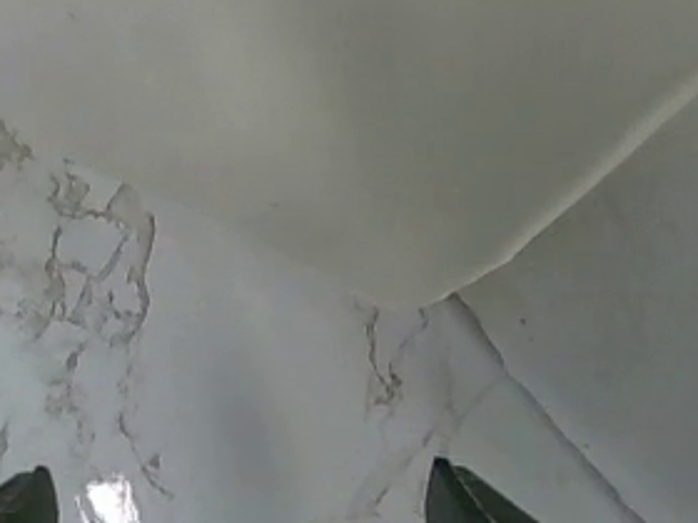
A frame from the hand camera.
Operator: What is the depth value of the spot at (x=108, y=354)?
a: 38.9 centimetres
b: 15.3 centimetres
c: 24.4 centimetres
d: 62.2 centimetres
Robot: c
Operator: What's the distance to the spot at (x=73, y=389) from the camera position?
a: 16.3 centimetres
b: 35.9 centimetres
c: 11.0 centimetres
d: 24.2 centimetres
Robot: d
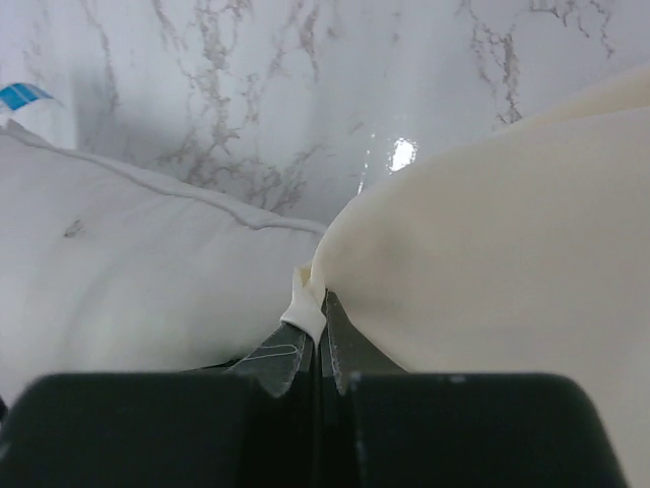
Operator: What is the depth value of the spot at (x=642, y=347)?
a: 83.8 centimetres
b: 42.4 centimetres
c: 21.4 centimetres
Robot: c
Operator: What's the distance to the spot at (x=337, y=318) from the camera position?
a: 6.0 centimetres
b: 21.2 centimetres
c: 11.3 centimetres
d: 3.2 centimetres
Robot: c
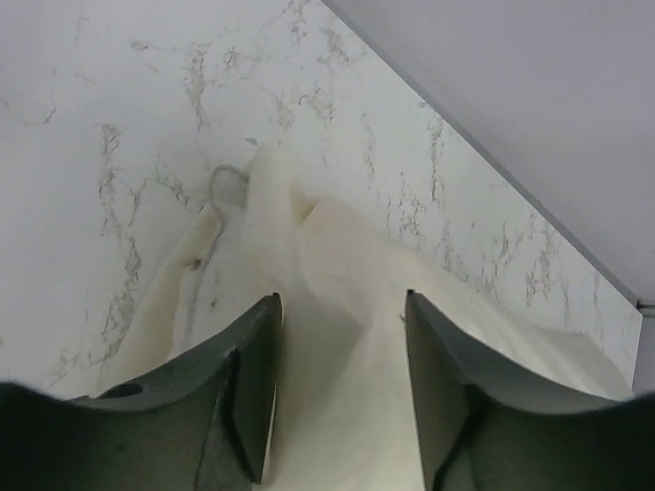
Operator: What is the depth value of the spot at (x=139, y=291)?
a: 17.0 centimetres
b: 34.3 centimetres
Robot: b
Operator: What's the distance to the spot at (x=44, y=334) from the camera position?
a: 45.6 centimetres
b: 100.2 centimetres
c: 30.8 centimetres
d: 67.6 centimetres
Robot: c
